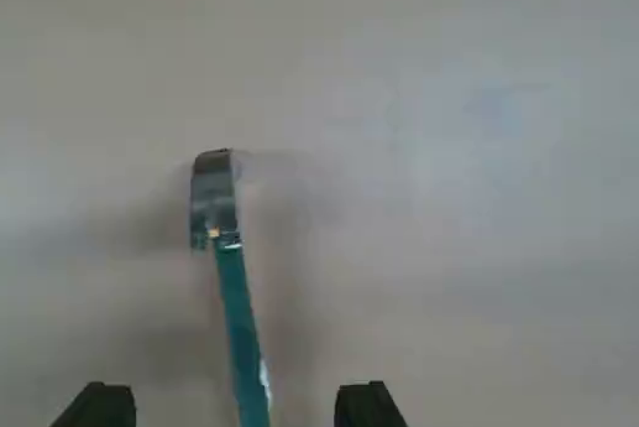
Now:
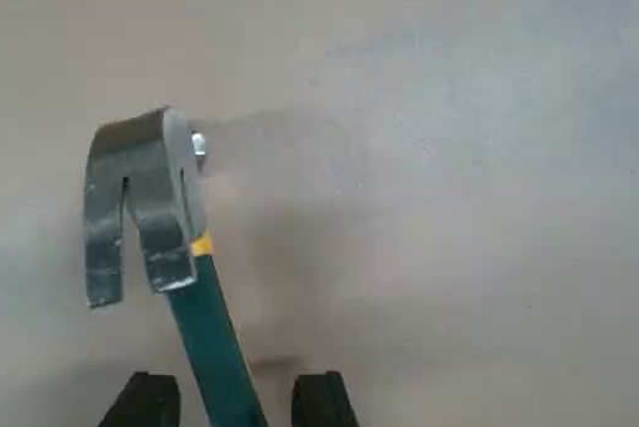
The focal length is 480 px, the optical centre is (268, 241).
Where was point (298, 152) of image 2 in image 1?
[303, 177]
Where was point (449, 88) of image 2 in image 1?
[401, 151]
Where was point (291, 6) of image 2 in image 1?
[311, 86]
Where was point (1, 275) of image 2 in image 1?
[103, 227]
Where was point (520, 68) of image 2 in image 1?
[446, 145]
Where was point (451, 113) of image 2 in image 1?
[400, 166]
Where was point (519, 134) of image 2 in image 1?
[440, 185]
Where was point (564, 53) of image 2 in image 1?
[473, 140]
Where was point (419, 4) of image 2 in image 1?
[390, 96]
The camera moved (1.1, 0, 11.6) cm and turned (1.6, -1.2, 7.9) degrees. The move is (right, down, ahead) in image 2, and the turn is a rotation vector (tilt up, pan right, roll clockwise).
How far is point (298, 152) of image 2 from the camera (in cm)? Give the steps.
In image 1: (303, 177)
Lens distortion: small
Without the rotation = (303, 177) rotated by (-1.6, 1.2, -7.9) degrees = (305, 186)
Shift in y = 186 − 152 = 34 px
Pixels from centre = 186 − 241 = -55 px
Depth = (focal length × move down − pixels from centre × move ahead) / shift = (480 × 0 − (-55) × 11.6) / 34 = (0 − (-638)) / 34 = 638 / 34 = 18.8 cm
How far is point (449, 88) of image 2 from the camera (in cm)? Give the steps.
In image 1: (401, 151)
Lens distortion: small
Without the rotation = (401, 151) rotated by (-1.6, 1.2, -7.9) degrees = (398, 146)
Shift in y = 146 − 88 = 58 px
Pixels from centre = 146 − 241 = -95 px
Depth = (focal length × move down − pixels from centre × move ahead) / shift = (480 × 0 − (-95) × 11.6) / 58 = (0 − (-1102)) / 58 = 1102 / 58 = 19.0 cm
